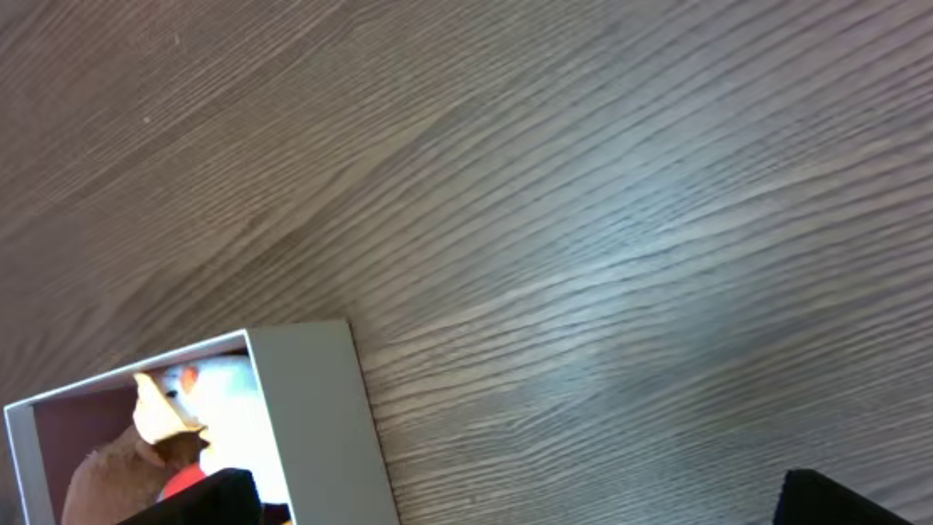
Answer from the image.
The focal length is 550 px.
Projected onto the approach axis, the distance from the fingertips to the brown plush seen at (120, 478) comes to 7.1 inches.
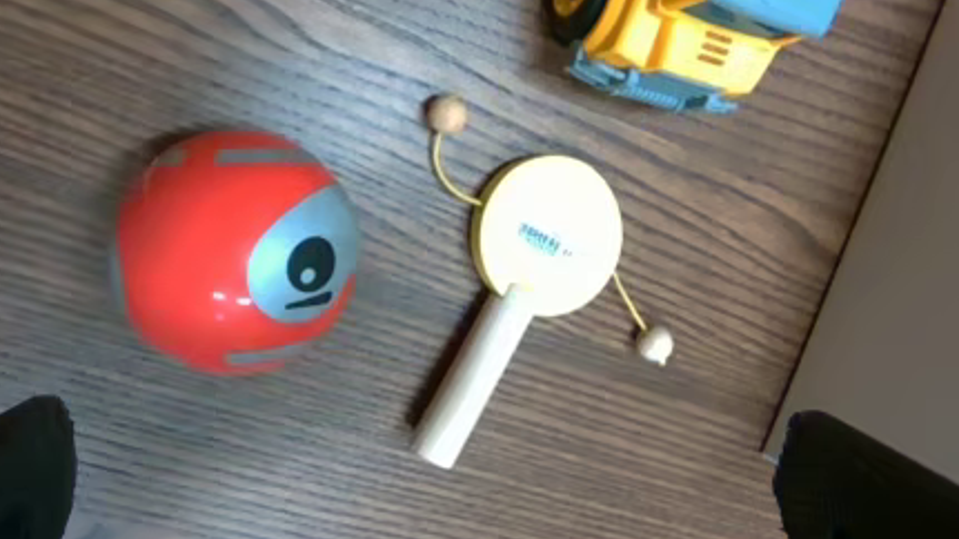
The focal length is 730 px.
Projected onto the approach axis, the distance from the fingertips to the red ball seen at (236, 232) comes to 2.4 inches.
